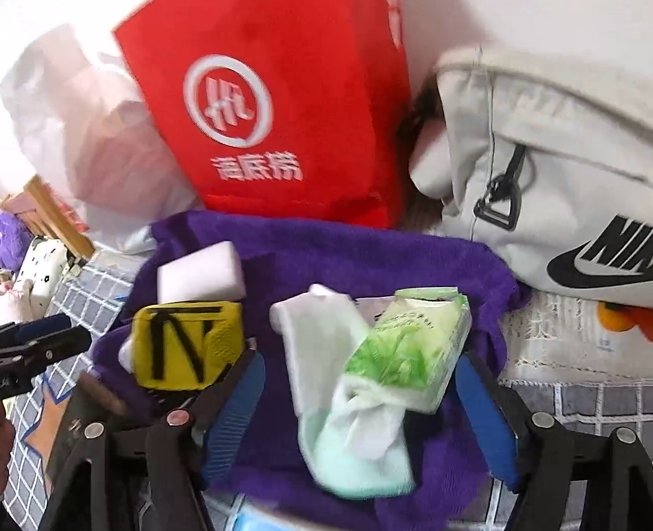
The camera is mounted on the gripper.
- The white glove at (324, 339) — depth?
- I'd estimate 6.8 inches.
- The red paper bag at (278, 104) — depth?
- I'd estimate 8.0 inches.
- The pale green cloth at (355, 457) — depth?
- I'd estimate 6.1 inches.
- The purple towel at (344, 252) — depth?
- I'd estimate 10.6 inches.
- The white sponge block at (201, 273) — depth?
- I'd estimate 10.5 inches.
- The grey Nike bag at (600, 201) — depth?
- I'd estimate 5.5 inches.
